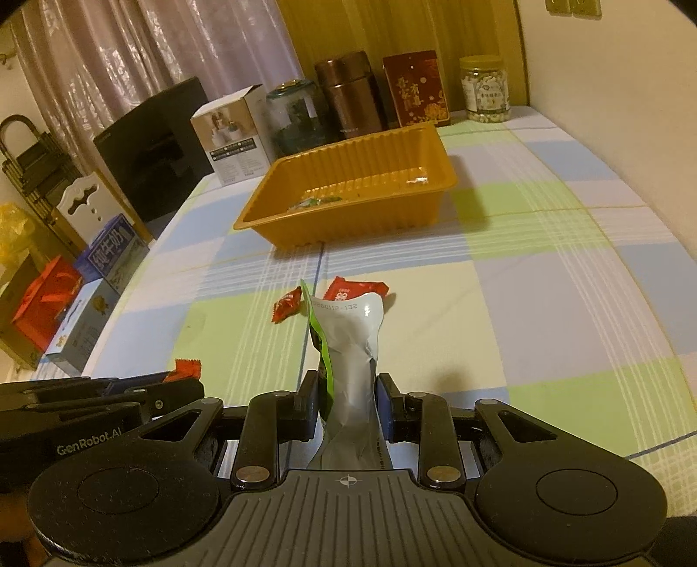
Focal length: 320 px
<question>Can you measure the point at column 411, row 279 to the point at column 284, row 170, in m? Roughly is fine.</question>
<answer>0.32</answer>
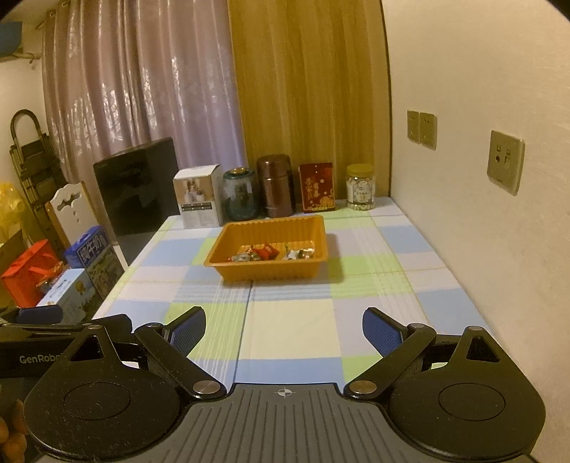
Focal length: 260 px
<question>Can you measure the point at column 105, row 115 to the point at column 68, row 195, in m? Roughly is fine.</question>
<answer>0.70</answer>
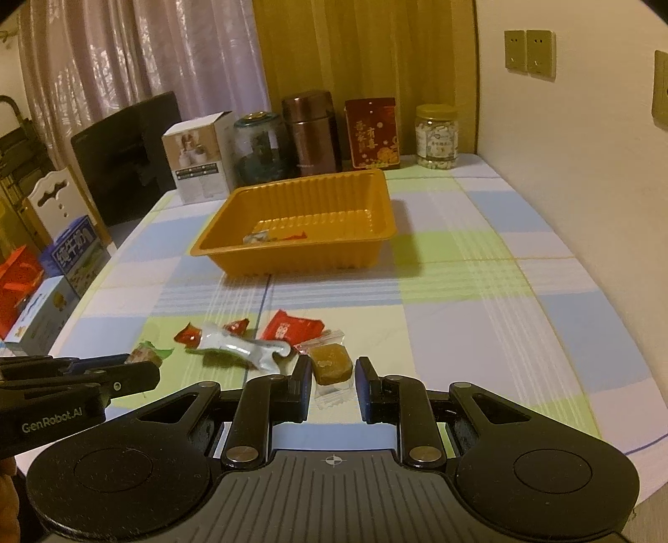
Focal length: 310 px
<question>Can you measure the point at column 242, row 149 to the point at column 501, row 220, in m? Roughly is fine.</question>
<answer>0.54</answer>
